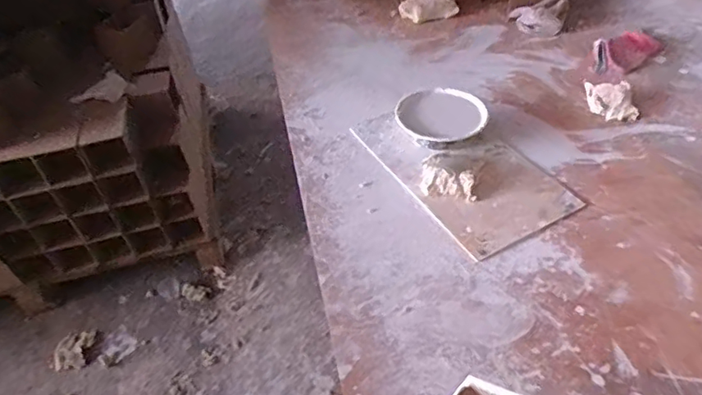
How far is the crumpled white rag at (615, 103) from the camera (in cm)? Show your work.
Endpoints: (588, 108), (637, 108)
Physical size ≈ 9.9 cm
Size in pixels = 637 - 588 = 49 px
Focal length ≈ 540 px
Depth = focal length × physical size / size in pixels = 540 × 9.9 / 49 = 109.1 cm
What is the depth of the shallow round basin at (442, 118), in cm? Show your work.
Endpoints: (394, 118), (489, 118)
Physical size ≈ 18.7 cm
Size in pixels = 489 - 394 = 95 px
Depth = focal length × physical size / size in pixels = 540 × 18.7 / 95 = 106.3 cm
